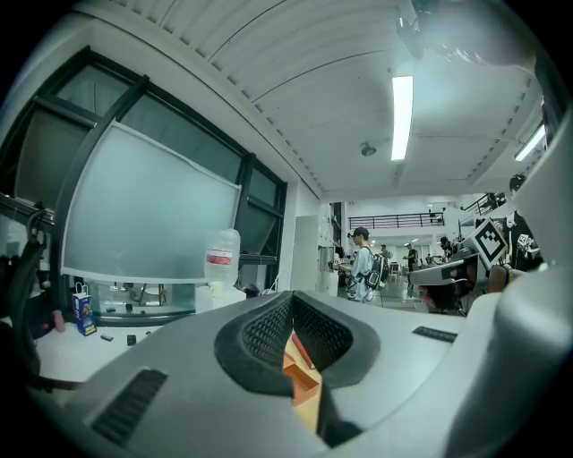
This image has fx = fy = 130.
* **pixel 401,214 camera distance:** 4.08 metres.
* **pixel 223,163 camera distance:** 1.59 metres.
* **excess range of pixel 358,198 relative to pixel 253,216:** 0.95 metres.
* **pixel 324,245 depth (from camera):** 2.23 metres.
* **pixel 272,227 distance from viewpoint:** 2.40 metres.
